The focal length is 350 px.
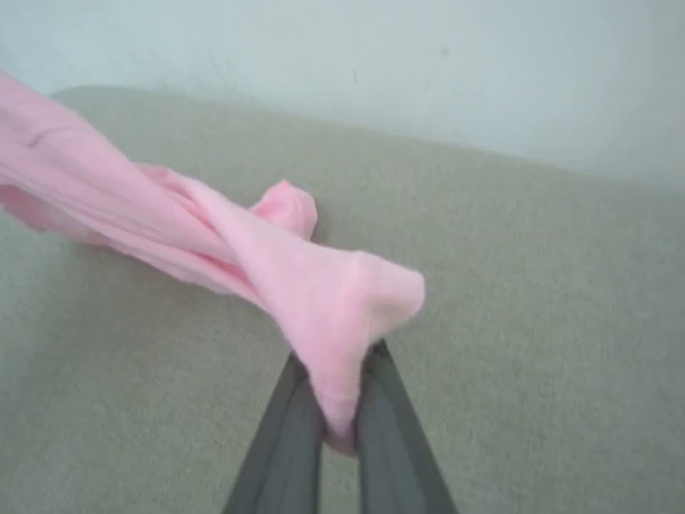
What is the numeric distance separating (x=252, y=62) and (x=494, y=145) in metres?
0.400

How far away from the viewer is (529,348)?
0.242 meters

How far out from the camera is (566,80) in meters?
0.406

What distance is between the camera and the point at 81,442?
0.754ft

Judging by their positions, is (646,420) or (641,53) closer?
(646,420)

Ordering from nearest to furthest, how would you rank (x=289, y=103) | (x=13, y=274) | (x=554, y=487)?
(x=554, y=487)
(x=13, y=274)
(x=289, y=103)

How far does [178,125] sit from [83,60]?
1.632 ft

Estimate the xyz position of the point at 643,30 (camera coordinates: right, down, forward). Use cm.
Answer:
(30.5, -22.9, 34.0)

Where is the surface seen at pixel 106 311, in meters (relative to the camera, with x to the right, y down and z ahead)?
(-0.188, 0.044, 0.278)

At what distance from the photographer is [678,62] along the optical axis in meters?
0.348

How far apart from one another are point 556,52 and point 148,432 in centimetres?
53.0

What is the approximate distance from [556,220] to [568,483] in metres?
0.214

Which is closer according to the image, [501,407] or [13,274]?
[501,407]

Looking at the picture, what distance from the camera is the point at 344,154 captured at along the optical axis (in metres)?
0.398

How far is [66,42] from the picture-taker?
70.3cm

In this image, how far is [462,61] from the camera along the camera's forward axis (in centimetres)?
43.7

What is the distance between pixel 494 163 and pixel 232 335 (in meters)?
0.318

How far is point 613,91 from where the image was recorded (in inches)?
15.55

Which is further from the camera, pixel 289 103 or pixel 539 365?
pixel 289 103

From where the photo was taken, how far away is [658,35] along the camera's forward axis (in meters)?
0.338

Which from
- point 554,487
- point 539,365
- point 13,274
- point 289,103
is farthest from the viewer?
point 289,103

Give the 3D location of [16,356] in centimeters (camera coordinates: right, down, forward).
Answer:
(-25.7, 7.9, 26.8)

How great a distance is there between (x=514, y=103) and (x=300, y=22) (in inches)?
12.16
